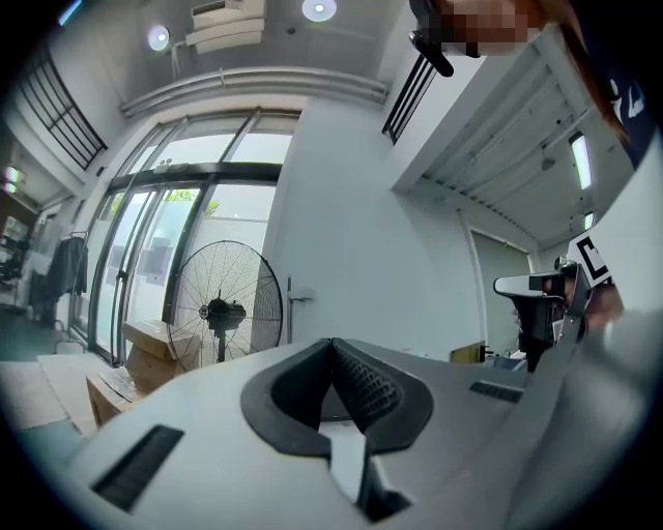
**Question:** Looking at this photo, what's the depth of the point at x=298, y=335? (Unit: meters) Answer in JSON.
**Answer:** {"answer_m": 1.03}

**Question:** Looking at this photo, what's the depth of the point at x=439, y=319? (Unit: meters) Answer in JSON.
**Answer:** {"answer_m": 1.32}

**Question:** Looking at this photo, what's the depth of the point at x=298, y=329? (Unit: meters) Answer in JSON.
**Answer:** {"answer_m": 1.05}

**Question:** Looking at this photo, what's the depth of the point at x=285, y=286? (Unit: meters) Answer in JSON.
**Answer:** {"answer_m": 1.12}

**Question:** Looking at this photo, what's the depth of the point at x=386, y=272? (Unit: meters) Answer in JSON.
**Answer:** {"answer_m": 1.33}

